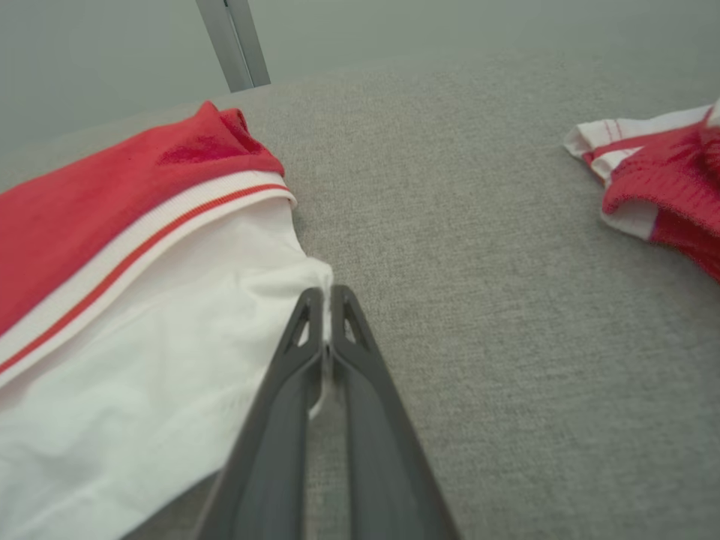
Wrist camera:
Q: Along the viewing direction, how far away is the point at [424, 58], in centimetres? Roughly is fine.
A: 30 cm or so.
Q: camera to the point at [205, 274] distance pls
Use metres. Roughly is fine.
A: 0.13 m from the camera.
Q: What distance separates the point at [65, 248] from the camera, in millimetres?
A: 125 mm.
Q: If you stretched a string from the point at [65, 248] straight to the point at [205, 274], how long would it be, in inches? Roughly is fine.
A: Around 2 in, point to point.
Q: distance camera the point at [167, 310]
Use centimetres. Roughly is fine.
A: Depth: 12 cm.
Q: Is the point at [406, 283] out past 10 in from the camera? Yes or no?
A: no
